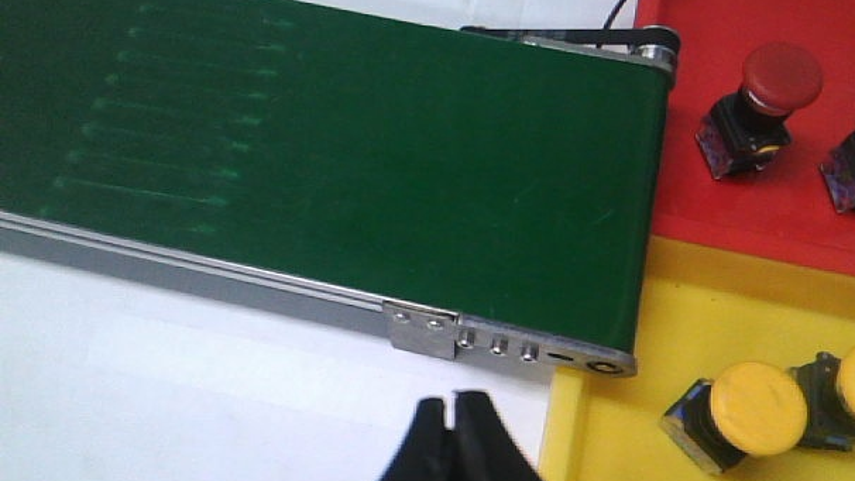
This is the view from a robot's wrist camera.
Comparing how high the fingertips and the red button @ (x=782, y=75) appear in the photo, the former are lower.
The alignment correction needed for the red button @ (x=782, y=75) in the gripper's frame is 16 centimeters to the right and 4 centimeters up.
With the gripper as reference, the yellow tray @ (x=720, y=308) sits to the right.
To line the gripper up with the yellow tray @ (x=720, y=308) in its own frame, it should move 14 centimeters to the right and 8 centimeters down.
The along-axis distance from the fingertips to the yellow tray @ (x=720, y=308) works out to 24 centimeters.
